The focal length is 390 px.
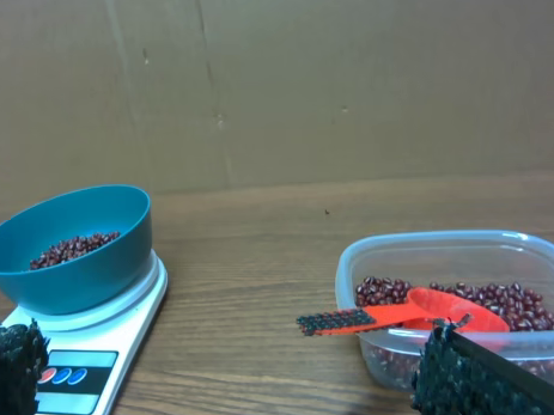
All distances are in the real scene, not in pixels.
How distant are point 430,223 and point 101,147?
1.725 ft

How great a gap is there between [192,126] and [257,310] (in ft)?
1.144

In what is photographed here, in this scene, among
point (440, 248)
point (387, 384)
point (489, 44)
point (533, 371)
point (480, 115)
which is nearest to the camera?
point (533, 371)

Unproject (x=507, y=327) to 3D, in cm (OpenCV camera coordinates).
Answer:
(15.0, 7.8, 26.9)

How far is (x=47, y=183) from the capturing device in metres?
0.688

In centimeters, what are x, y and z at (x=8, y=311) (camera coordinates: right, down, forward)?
(-30.2, 11.8, 40.8)

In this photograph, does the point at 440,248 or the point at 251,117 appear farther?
the point at 251,117

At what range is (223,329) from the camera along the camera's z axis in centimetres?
35.7

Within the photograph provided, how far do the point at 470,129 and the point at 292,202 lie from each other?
267mm

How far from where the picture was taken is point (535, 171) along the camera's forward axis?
57.6 cm

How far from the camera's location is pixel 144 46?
1.847 feet

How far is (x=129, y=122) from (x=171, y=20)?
0.175 metres

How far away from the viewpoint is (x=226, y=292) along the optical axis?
405 millimetres

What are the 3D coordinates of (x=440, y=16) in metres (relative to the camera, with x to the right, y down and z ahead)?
(0.207, -0.244, 0.512)

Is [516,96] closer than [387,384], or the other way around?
[387,384]

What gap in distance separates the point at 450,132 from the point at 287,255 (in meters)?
0.306

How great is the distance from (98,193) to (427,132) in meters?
0.453

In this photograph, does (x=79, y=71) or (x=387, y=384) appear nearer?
(x=387, y=384)

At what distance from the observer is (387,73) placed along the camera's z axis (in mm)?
548

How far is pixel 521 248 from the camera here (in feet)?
1.029

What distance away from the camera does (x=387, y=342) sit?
0.798 feet

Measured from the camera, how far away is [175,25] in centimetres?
54.7

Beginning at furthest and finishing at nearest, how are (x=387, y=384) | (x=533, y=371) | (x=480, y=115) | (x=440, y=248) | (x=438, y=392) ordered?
(x=480, y=115), (x=440, y=248), (x=387, y=384), (x=533, y=371), (x=438, y=392)
